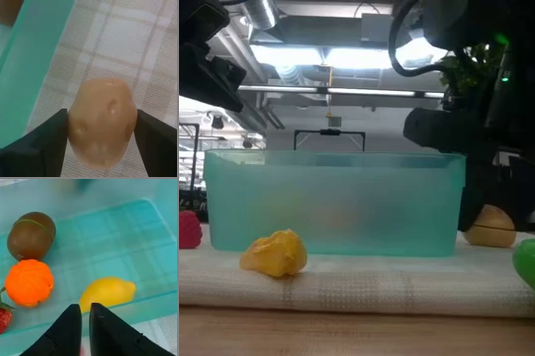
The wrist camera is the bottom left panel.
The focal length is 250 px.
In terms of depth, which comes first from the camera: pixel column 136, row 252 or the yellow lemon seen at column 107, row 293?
That would be the yellow lemon seen at column 107, row 293.
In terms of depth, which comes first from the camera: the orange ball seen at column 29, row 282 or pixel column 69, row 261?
That would be the orange ball seen at column 29, row 282.
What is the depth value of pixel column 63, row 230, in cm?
About 33.0 cm.
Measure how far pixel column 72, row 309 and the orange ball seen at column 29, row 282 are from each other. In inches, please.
Looks like 6.2 in.
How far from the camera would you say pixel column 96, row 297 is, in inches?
9.1 in from the camera.
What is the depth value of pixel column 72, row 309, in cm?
Roughly 9.6 cm.
